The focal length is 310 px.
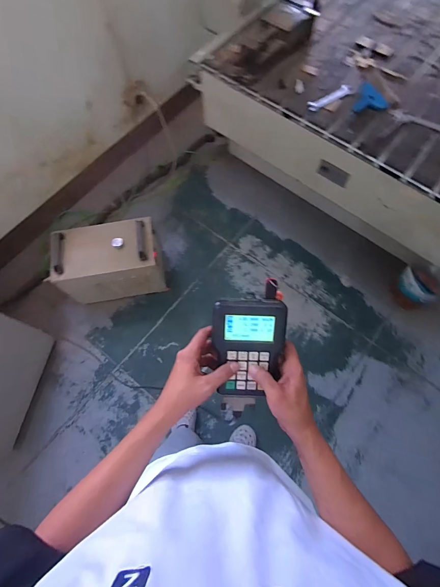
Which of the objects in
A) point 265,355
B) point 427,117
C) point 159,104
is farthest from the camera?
point 159,104

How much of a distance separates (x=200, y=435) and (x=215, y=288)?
75.7 centimetres

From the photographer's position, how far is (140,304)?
5.516ft

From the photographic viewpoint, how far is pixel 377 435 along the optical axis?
143.1 centimetres

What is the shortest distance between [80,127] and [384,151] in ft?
4.777

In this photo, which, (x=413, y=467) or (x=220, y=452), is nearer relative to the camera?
(x=220, y=452)

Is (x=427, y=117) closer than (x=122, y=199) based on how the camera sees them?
Yes

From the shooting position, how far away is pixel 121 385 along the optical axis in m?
1.525

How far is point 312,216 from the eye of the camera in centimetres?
182.3

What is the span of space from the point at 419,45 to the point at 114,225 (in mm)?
1463

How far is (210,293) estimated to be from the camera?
173.8 centimetres

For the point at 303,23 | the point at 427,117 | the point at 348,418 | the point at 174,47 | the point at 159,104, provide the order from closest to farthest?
1. the point at 427,117
2. the point at 303,23
3. the point at 348,418
4. the point at 174,47
5. the point at 159,104

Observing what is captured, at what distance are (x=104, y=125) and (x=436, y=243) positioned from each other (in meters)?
1.696

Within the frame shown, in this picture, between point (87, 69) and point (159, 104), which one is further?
point (159, 104)

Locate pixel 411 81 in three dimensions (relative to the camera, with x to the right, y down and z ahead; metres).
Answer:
(0.722, -0.796, 1.157)

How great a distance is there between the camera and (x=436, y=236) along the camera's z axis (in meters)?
1.090

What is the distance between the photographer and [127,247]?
1.403m

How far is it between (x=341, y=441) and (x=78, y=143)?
200.3 cm

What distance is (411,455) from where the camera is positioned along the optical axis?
1481 millimetres

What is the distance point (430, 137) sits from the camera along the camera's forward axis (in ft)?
3.377

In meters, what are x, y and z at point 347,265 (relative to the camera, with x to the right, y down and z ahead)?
(0.727, -0.158, 1.752)

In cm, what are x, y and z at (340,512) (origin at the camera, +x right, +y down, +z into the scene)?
(15.9, 29.0, 40.7)

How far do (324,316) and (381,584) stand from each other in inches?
55.50
